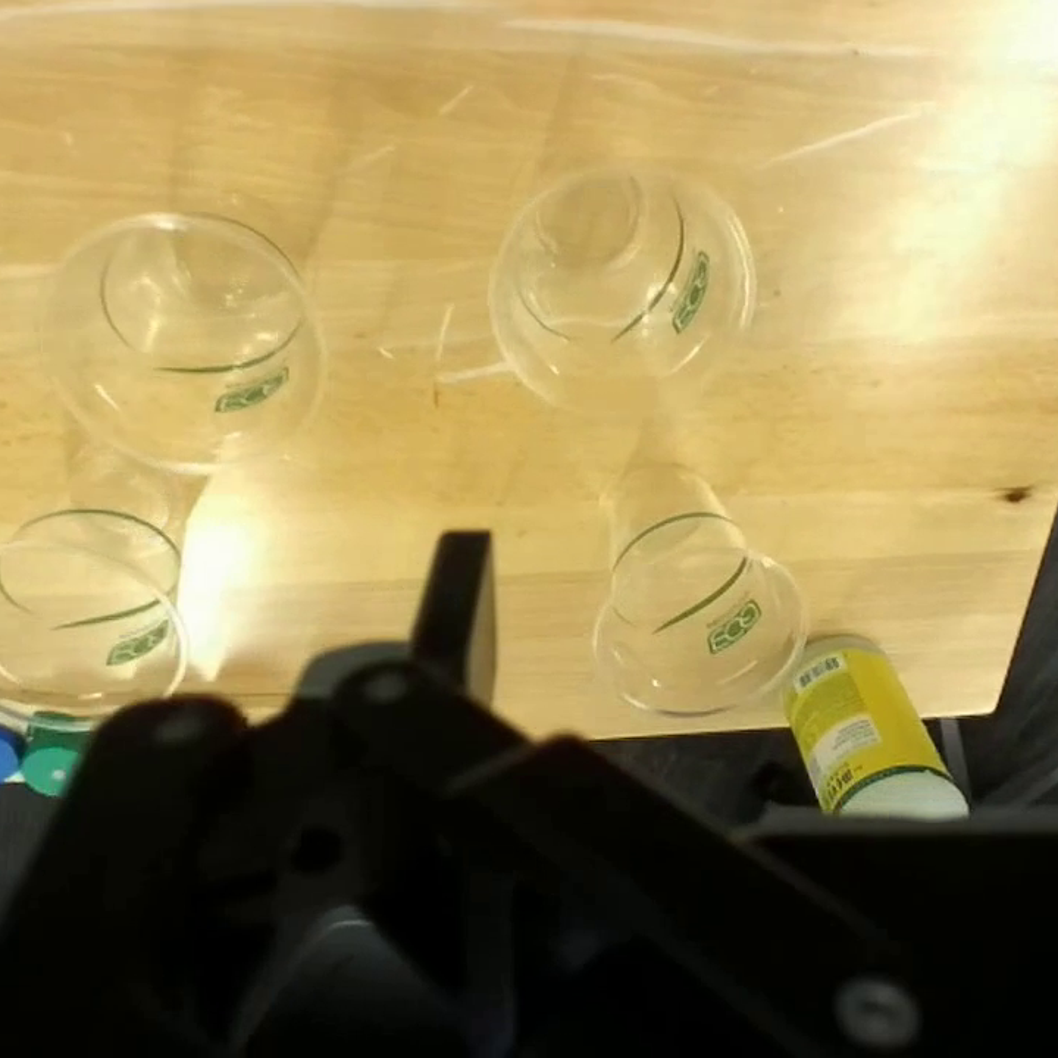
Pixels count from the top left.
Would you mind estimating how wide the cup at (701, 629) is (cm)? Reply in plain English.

Best guess: 10.7 cm.

